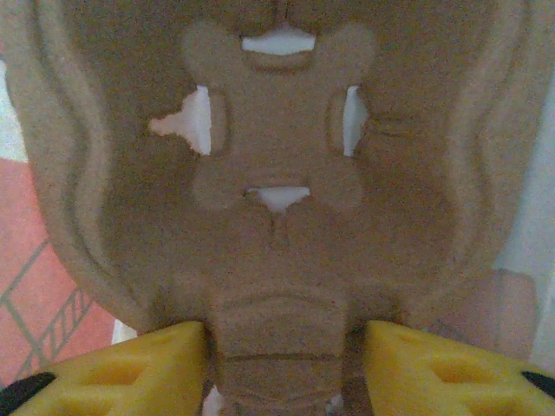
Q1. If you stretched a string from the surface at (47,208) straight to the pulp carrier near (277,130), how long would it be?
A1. That's roughly 6.7 cm.

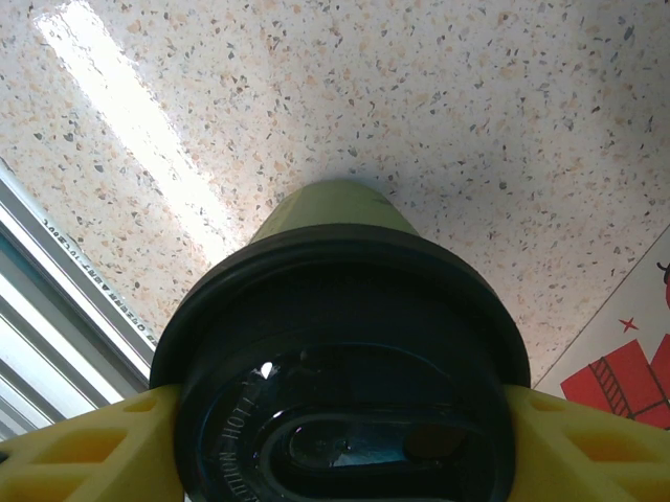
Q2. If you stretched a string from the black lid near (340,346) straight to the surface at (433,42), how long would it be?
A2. That's roughly 14.0 cm.

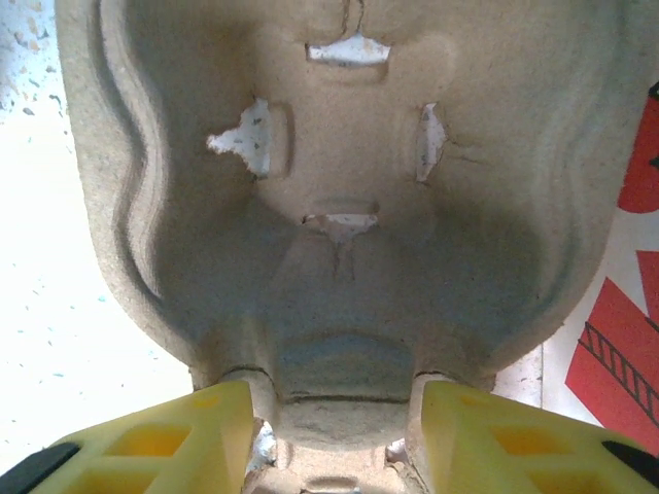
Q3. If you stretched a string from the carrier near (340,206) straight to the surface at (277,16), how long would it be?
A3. That's roughly 5.2 cm.

